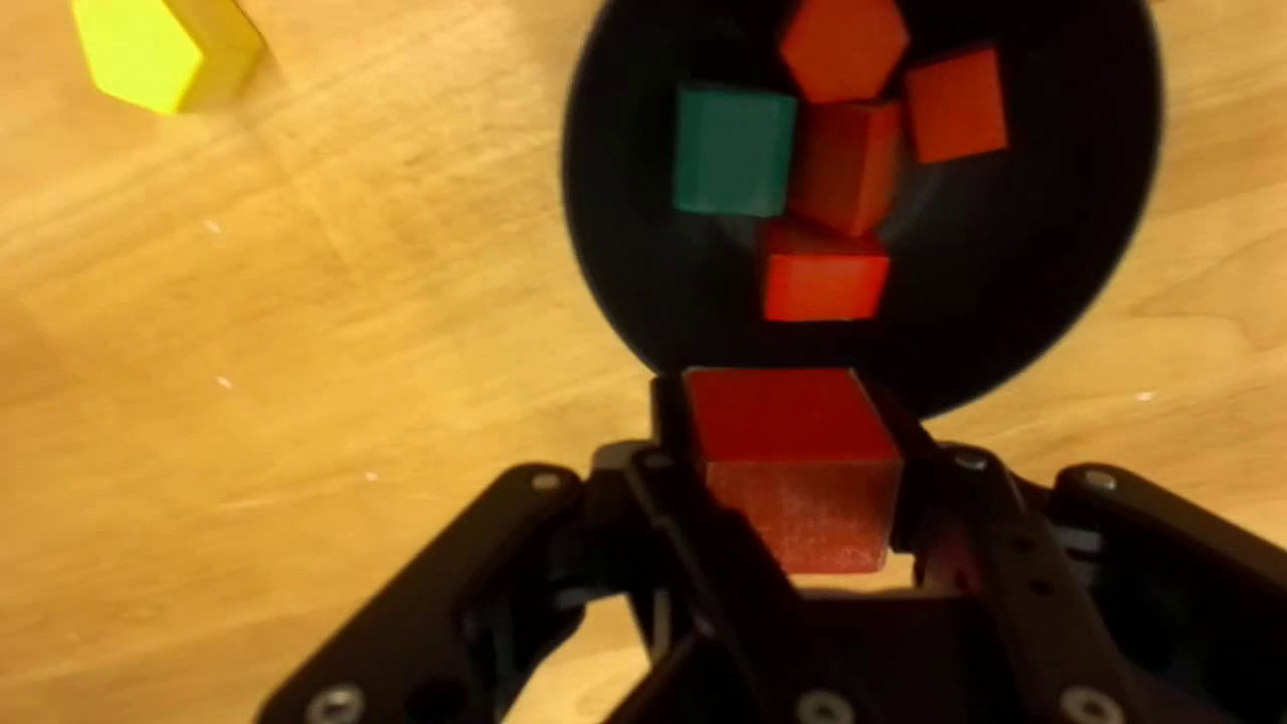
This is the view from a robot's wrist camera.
> Would tapping the bowl seen at x=1007, y=227 from the right move it closer to the middle of the image?
yes
> If I poke the bowl seen at x=1007, y=227 on its left side, will it slide toward the centre of the photo?
no
> If this photo were flipped top-to-bottom, which side of the red block seen at x=797, y=450 would the yellow block seen at x=172, y=48 be on: left or right?
left
> If the gripper drifted off the yellow block seen at x=172, y=48 and ended up over the red block seen at x=797, y=450, which way did it drift, left or right?
right
> Switching sharp focus from the yellow block seen at x=172, y=48 to the red block seen at x=797, y=450, should the focus distance move farther or nearer?
nearer
> Reading the picture as a north-up map, is the red block seen at x=797, y=450 further south than the yellow block seen at x=172, y=48?
yes
